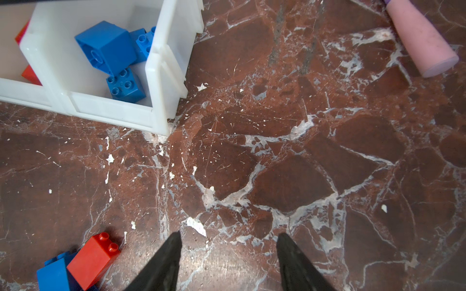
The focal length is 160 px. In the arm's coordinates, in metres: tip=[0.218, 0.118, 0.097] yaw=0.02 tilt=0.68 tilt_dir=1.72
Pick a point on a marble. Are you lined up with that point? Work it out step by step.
Marble: at (316, 144)
Going straight down, the gripper lands at: (236, 212)
Gap right in the image ≈ 0.092 m
Gap up in the image ≈ 0.071 m
Image right, in the arm's axes = (cos(yaw), sin(yaw)) = (cos(0.02), sin(0.02)) = (1.000, 0.020)
Image up, in the arm's axes = (-sin(yaw), cos(yaw)) = (-0.020, 1.000)
Move = gap right · image right + gap up · image up = 0.092 · (1.000, 0.020) + 0.071 · (-0.020, 1.000) = (0.091, 0.073) m
New position = tip + move = (0.218, 0.118) + (0.091, 0.073) = (0.309, 0.191) m
Length of the move = √(0.091² + 0.073²) = 0.117 m
Lined up (within 0.02 m)? 0.117 ≥ 0.02, so no
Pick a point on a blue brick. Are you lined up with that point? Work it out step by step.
Blue brick: at (104, 41)
Going straight down, the gripper lands at: (236, 212)
Gap right in the image ≈ -0.133 m
Gap up in the image ≈ 0.161 m
Image right, in the arm's axes = (cos(yaw), sin(yaw)) = (cos(0.02), sin(0.02)) = (1.000, 0.020)
Image up, in the arm's axes = (-sin(yaw), cos(yaw)) = (-0.020, 1.000)
Move = gap right · image right + gap up · image up = -0.133 · (1.000, 0.020) + 0.161 · (-0.020, 1.000) = (-0.136, 0.158) m
New position = tip + move = (0.218, 0.118) + (-0.136, 0.158) = (0.082, 0.276) m
Length of the move = √((-0.136)² + 0.158²) = 0.208 m
Lined up (within 0.02 m)? 0.208 ≥ 0.02, so no
